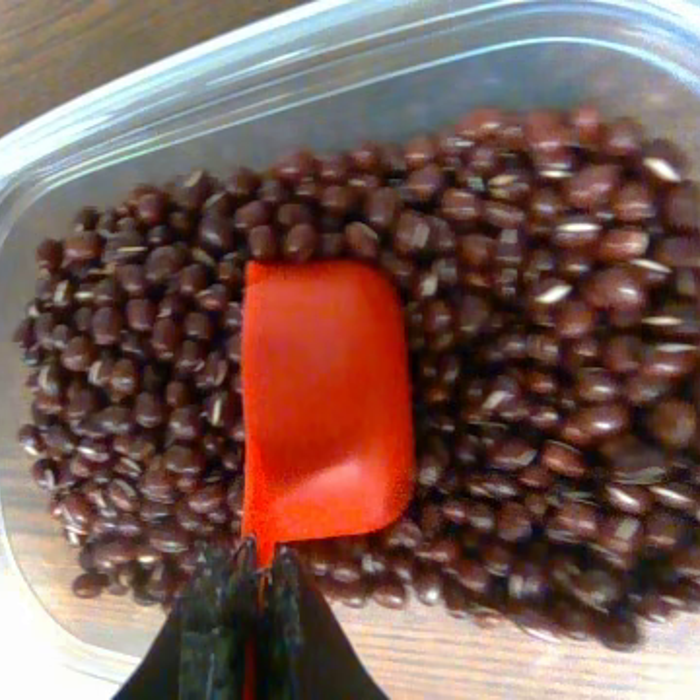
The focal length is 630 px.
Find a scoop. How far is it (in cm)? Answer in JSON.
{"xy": [327, 387], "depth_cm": 10.5}
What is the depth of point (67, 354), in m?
0.14
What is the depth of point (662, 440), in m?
0.10
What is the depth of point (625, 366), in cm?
10.1
